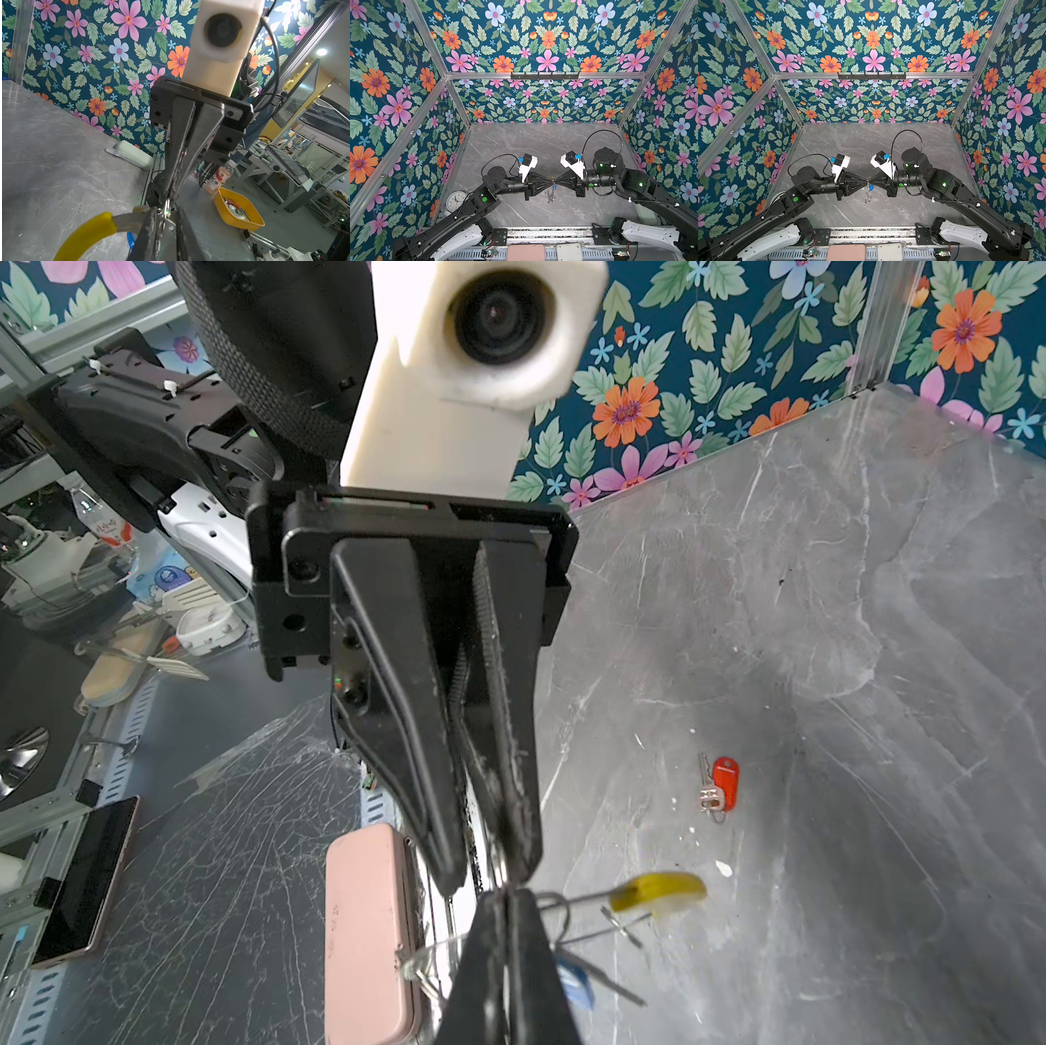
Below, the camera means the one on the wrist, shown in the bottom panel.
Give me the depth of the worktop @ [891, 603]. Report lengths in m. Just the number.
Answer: 0.496
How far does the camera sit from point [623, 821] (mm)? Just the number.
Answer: 437
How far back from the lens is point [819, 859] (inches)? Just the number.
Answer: 15.1
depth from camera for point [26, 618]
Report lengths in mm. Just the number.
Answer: 982
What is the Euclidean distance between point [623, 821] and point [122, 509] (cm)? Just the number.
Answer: 48.0
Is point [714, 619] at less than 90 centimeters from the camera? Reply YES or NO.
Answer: YES
